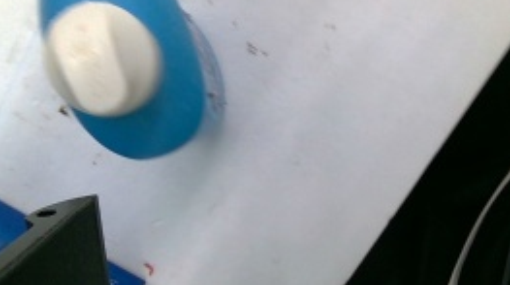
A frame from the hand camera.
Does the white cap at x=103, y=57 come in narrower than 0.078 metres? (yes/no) Yes
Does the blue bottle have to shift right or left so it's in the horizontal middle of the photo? right
